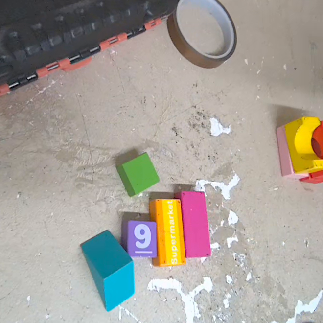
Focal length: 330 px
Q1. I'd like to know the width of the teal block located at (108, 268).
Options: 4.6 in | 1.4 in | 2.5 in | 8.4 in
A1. 1.4 in

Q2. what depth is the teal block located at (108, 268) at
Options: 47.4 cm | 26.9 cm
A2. 26.9 cm

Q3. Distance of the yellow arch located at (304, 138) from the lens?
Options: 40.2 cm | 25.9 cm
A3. 40.2 cm

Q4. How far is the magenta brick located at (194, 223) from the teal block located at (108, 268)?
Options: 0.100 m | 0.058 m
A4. 0.100 m

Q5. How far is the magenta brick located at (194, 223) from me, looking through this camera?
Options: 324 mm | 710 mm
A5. 324 mm

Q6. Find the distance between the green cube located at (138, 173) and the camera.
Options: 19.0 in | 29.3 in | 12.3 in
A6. 12.3 in

